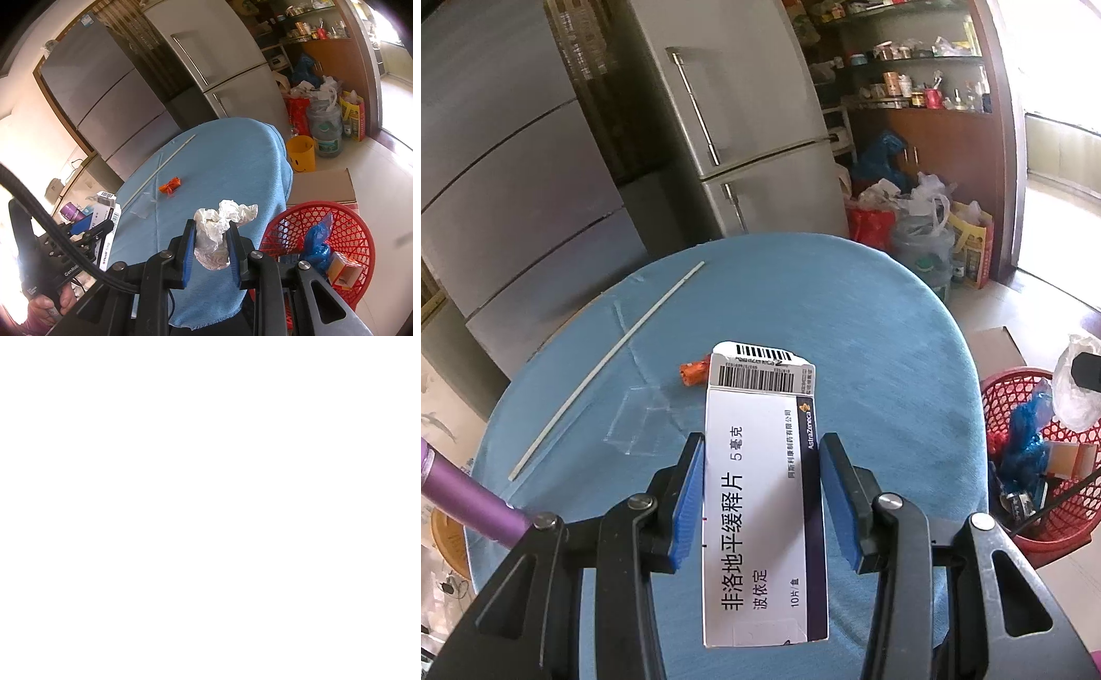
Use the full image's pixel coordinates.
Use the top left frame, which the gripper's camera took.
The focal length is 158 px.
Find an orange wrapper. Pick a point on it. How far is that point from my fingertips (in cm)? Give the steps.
Where the fingertips would meet: pixel (210, 225), depth ≈ 12.9 cm
Orange wrapper: pixel (170, 185), depth ≈ 46.9 cm
Forward = object depth - fingertip depth = 46.9 - 12.9 = 34.0 cm
Right of the fingertips ≈ -11.7 cm
Down from the fingertips ≈ -2.3 cm
Straight-line distance = √(forward² + right² + down²) = √(34.0² + (-11.7)² + (-2.3)²) = 36.0 cm
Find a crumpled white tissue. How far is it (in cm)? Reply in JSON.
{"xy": [219, 233], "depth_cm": 11.5}
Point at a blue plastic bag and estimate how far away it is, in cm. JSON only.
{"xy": [316, 243], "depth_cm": 21.3}
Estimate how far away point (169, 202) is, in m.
0.447
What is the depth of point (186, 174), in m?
0.514
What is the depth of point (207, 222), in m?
0.119
